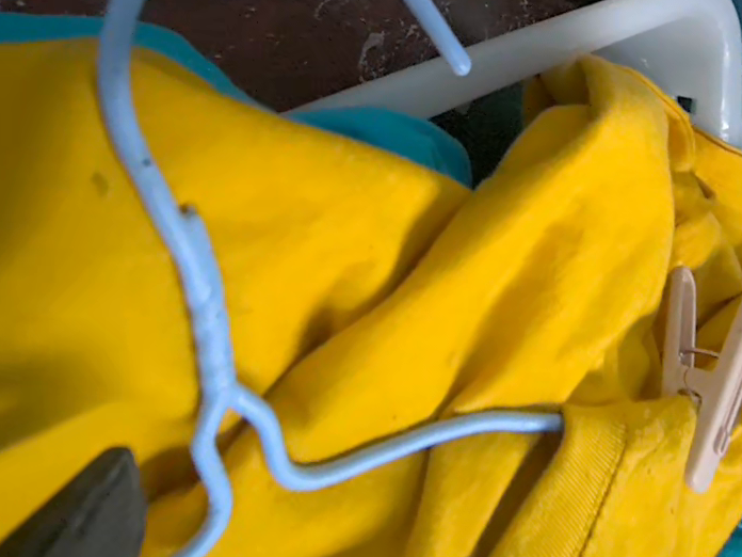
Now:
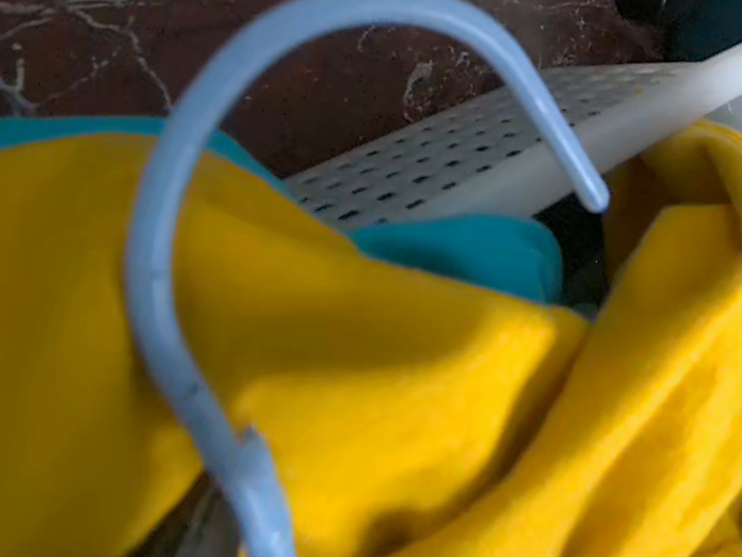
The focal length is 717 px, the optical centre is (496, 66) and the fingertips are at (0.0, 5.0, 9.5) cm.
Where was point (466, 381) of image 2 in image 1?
[364, 210]
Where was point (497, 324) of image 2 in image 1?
[386, 170]
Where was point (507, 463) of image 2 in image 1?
[402, 277]
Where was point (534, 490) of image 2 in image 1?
[420, 295]
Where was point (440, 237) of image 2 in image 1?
[348, 119]
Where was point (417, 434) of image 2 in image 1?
[330, 253]
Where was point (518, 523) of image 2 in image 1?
[407, 321]
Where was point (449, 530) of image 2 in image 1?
[358, 325]
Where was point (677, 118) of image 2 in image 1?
[565, 49]
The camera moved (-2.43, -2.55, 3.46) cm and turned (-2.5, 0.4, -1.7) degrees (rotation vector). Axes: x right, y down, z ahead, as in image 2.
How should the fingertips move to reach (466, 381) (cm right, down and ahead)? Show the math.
In image 1: (364, 210)
Lens distortion: small
Corrected for the turn = (364, 210) rotated by (2.5, -0.4, 1.7) degrees = (356, 174)
Shift in y = 174 - 381 = -207 px
Pixels from centre = 174 - 66 = 108 px
Depth = (focal length * move down - pixels from centre * move ahead) / shift = (717 * (-2.55) - 108 * 3.46) / (-207) = (-1828.35 - 373.68) / (-207) = -2202.03 / (-207) = 10.6 cm
Right of the camera ≈ -0.4 cm
Down from the camera ≈ 4.4 cm
Offset = (right, down, depth) - fingertips = (-0.4, 4.4, 10.6) - (0.0, 5.0, 9.5) = (-0.4, -0.6, 1.1) cm
Would the fingertips close on that exact spot? maybe
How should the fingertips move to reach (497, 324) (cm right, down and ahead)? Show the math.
In image 1: (386, 170)
Lens distortion: small
Corrected for the turn = (386, 170) rotated by (2.5, -0.4, 1.7) degrees = (379, 135)
Shift in y = 135 - 324 = -189 px
Pixels from centre = 135 - 66 = 69 px
Depth = (focal length * move down - pixels from centre * move ahead) / shift = (717 * (-2.55) - 69 * 3.46) / (-189) = (-1828.35 - 238.74) / (-189) = -2067.09 / (-189) = 10.9 cm
Right of the camera ≈ 0.0 cm
Down from the camera ≈ 3.7 cm
Offset = (right, down, depth) - fingertips = (0.0, 3.7, 10.9) - (0.0, 5.0, 9.5) = (0.0, -1.3, 1.4) cm
Would the fingertips close on that exact spot? no
